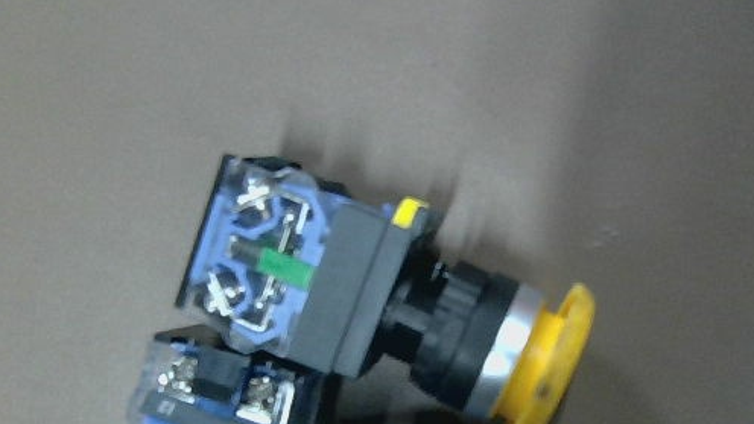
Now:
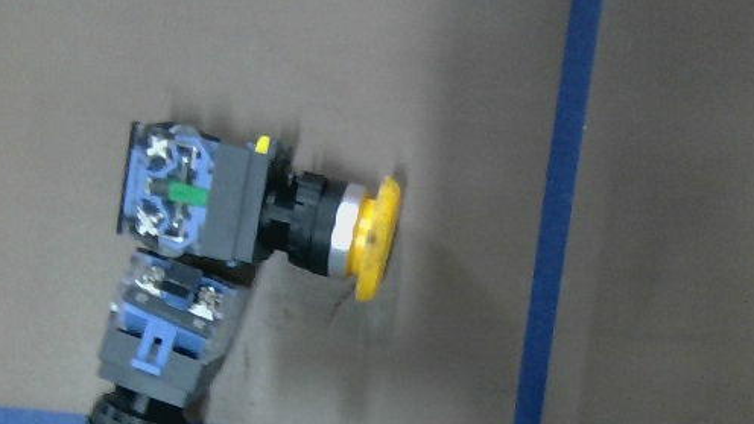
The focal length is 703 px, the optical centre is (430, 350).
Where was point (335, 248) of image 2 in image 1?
[484, 381]
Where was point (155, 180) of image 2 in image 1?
[242, 240]
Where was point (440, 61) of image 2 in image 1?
[680, 109]
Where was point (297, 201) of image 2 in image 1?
[441, 305]
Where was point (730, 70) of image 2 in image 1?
out of view
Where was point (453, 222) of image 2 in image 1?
[655, 343]
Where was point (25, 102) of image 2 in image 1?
[93, 98]
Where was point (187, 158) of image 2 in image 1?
[293, 216]
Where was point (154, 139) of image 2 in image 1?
[251, 181]
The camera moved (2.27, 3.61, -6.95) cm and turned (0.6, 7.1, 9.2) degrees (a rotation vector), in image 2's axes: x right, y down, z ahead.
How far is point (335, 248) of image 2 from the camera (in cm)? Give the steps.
Same point in image 1: (484, 381)
Lens distortion: small
Corrected for the turn = (484, 381) rotated by (-0.6, -7.1, -9.2) degrees = (402, 386)
Shift in y = 386 − 248 = 138 px
Pixels from centre = 386 − 350 = 36 px
Depth = (focal length × move down − pixels from centre × move ahead) ÷ shift = (703 × 3.61 − 36 × (-6.95)) ÷ 138 = (2537.83 − (-250.2)) ÷ 138 = 2788.03 ÷ 138 = 20.2 cm
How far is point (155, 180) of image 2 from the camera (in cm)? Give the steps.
Same point in image 1: (242, 240)
Lens distortion: small
Corrected for the turn = (242, 240) rotated by (-0.6, -7.1, -9.2) degrees = (130, 283)
Shift in y = 283 − 180 = 103 px
Pixels from centre = 283 − 350 = -67 px
Depth = (focal length × move down − pixels from centre × move ahead) ÷ shift = (703 × 3.61 − (-67) × (-6.95)) ÷ 103 = (2537.83 − 465.65) ÷ 103 = 2072.18 ÷ 103 = 20.1 cm
